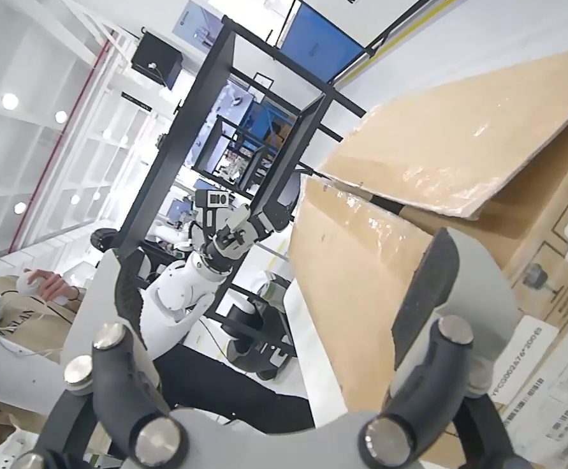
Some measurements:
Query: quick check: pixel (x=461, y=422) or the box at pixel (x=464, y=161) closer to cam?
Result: Going with pixel (x=461, y=422).
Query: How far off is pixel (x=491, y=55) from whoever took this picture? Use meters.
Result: Around 1.385 m.
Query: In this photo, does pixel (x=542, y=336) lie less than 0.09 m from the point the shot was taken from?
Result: No.
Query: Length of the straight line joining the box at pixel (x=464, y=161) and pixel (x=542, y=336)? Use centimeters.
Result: Looks like 10.2 cm.
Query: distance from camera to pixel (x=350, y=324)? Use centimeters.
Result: It's roughly 23.2 cm from the lens.
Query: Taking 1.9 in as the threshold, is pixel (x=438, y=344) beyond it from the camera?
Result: Yes.
